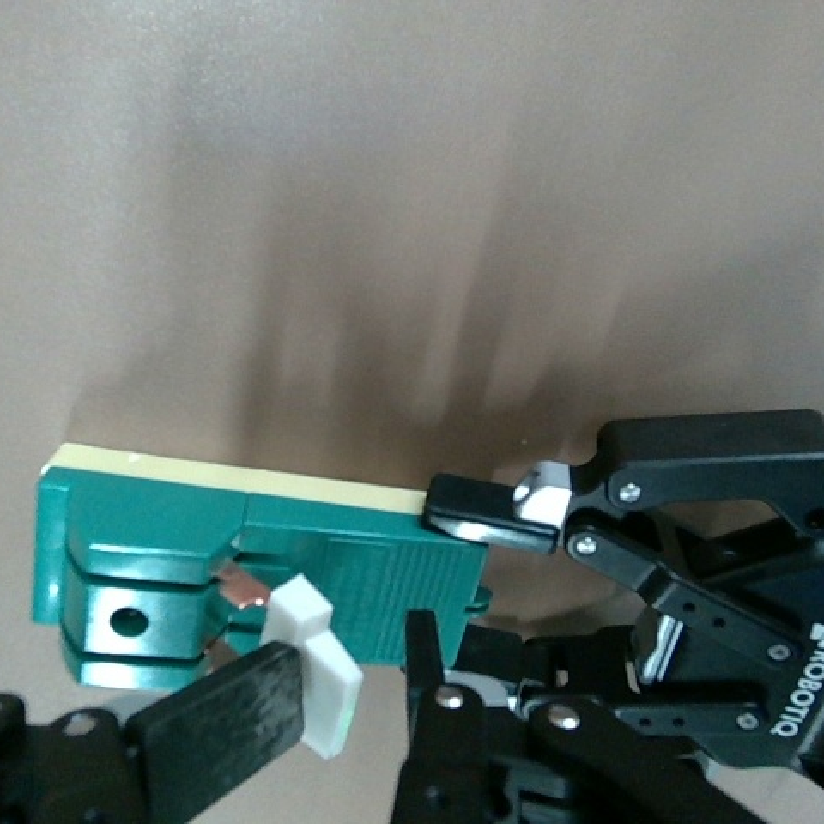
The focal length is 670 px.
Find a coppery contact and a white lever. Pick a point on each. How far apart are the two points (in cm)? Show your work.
Coppery contact: pixel (248, 591), depth ≈ 16.4 cm
White lever: pixel (315, 661), depth ≈ 14.4 cm
Offset in the image plane ≈ 2.1 cm
Depth offset = 16.4 - 14.4 = 2.0 cm
Distance = √(offset in the image plane² + depth offset²) = √(2.1² + 2.0²) = 2.9 cm
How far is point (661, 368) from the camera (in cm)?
19.8
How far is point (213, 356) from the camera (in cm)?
18.0
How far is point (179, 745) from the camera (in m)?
0.106
